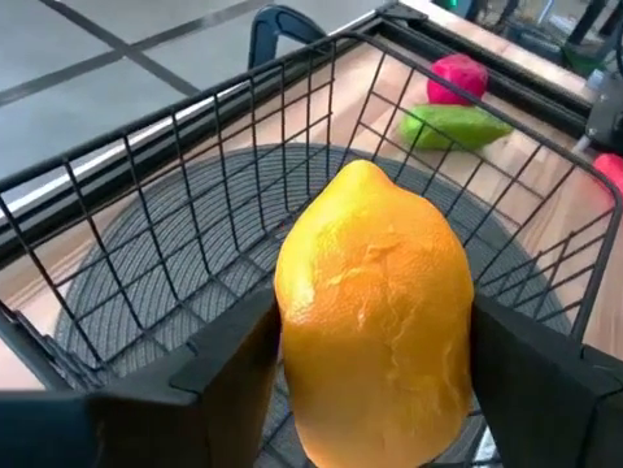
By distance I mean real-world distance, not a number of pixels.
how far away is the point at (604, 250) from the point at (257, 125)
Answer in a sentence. The point at (257, 125) and the point at (604, 250) are 12.4 inches apart.
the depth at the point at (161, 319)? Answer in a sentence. From the viewpoint of this photo, the point at (161, 319) is 10.9 inches away.
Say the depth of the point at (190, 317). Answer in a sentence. The point at (190, 317) lies at roughly 11.2 inches from the camera.
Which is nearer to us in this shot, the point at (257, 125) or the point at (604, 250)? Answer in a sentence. The point at (257, 125) and the point at (604, 250) differ in depth, and the closer of them is the point at (604, 250).
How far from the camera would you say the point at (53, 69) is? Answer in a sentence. From where the picture was taken, the point at (53, 69) is about 71.8 inches away.
